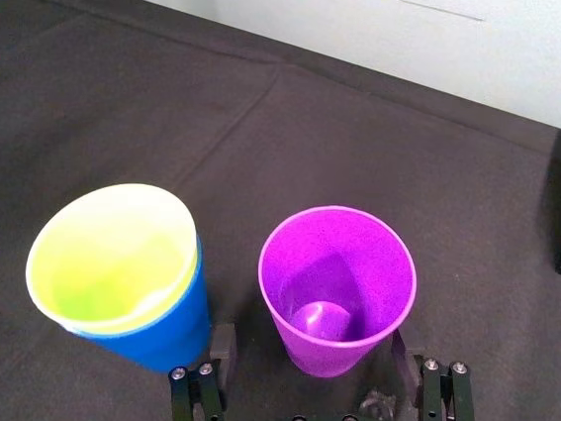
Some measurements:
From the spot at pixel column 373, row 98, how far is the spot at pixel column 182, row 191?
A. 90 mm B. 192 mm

B

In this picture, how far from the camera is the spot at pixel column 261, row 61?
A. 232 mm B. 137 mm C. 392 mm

C

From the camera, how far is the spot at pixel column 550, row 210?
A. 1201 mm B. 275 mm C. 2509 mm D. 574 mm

B

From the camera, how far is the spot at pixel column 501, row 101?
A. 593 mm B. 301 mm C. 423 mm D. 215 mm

A

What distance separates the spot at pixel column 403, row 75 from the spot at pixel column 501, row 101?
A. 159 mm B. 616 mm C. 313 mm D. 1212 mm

A

